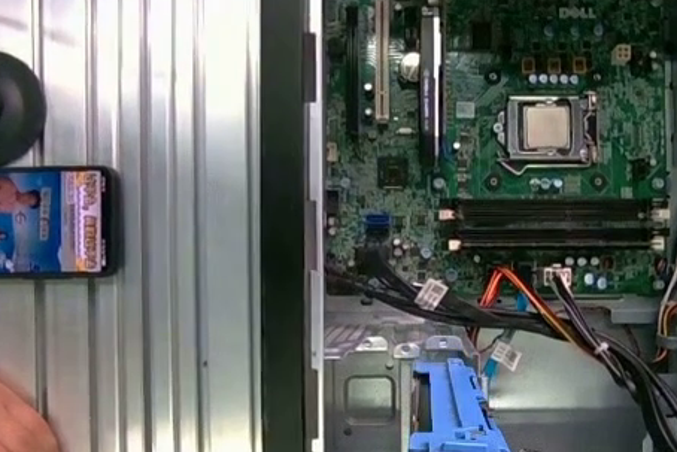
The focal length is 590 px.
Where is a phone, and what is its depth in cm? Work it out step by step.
Position in the image: (36, 223)
Edges: (31, 167), (31, 276)
Size in pixels = 276 - 167 = 109 px
Actual size ~ 7.8 cm
Depth = focal length * actual size / size in pixels = 590 * 7.8 / 109 = 42.2 cm
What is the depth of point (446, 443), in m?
0.14
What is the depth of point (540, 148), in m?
0.41
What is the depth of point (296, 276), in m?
0.26
